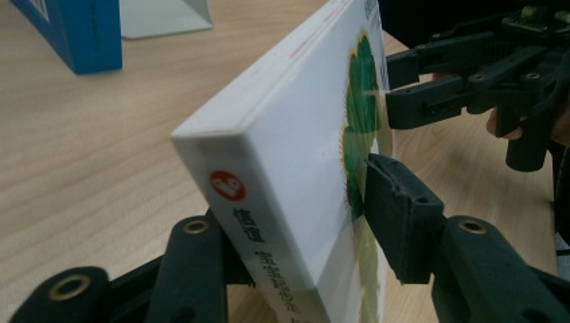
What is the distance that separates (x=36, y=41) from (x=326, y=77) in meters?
0.203

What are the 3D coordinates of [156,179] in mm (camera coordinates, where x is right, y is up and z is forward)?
(-67, -10, 151)

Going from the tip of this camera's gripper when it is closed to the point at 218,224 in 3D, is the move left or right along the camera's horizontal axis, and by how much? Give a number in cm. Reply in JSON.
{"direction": "left", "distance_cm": 2.7}

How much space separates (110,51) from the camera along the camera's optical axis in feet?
0.583

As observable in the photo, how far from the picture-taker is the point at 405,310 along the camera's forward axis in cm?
15.7

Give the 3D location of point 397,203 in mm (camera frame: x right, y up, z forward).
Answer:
(29, -11, 76)

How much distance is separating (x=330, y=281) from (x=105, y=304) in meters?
0.049

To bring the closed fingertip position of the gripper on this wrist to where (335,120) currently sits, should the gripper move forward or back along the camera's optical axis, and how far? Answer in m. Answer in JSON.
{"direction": "back", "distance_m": 0.033}

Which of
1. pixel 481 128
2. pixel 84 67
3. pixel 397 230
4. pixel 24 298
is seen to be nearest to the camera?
pixel 397 230

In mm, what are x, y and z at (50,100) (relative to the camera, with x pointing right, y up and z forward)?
(-128, 33, 158)

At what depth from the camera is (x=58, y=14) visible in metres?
0.150

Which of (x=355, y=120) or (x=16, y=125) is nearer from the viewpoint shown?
(x=355, y=120)

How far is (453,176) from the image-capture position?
0.262 meters

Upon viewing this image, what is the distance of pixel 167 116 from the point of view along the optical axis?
7.13 inches

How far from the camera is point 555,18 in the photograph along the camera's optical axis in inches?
6.88

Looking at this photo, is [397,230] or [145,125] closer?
[397,230]

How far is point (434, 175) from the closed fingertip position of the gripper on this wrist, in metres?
0.184

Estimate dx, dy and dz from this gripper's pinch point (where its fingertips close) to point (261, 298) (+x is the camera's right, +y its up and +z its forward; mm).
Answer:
(-21, -55, 18)

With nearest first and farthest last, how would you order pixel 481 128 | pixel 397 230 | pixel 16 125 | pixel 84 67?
pixel 397 230 < pixel 16 125 < pixel 84 67 < pixel 481 128

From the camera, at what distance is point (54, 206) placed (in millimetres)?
125

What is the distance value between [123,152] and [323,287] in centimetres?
13.2

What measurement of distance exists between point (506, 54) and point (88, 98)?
0.264 metres

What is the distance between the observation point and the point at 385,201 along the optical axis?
0.272 ft

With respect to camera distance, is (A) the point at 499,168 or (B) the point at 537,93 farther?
(A) the point at 499,168

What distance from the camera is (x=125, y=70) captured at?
19.3 centimetres

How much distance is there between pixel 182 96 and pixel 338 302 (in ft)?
0.551
